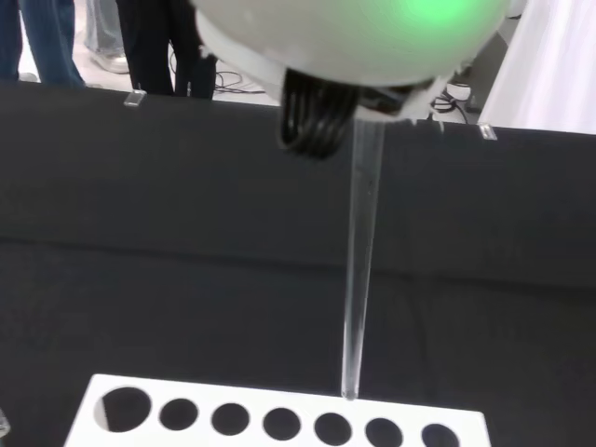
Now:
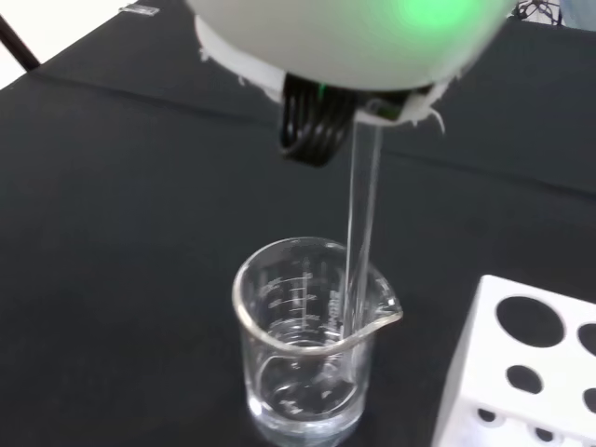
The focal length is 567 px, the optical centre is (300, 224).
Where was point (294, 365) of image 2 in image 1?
out of view
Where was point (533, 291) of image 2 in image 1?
[132, 380]
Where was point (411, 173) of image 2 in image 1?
[100, 265]
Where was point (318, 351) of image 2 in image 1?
out of view
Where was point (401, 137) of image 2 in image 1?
[96, 230]
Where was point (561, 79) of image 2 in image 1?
[246, 156]
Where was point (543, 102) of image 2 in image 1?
[228, 180]
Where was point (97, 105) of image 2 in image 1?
out of view
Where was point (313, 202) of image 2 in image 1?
out of view
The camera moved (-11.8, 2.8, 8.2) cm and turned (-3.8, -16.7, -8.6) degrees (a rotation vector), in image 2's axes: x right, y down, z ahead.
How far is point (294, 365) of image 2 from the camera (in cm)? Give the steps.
In image 1: out of view, so can't triangulate
Depth ~ 24.0 cm
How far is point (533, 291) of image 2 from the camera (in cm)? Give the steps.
In image 1: (132, 380)
Lens distortion: small
Without the rotation = (132, 380) rotated by (3.8, 16.7, 8.6) degrees = (285, 321)
Disparity in x = 285 - 533 = -248 px
Pixels from centre = 285 - 300 = -15 px
Depth = (focal length * move right - pixels from centre * move ahead) / disparity = (567 * (-11.8) - (-15) * 8.2) / (-248) = (-6690.6 - (-123)) / (-248) = -6567.6 / (-248) = 26.5 cm
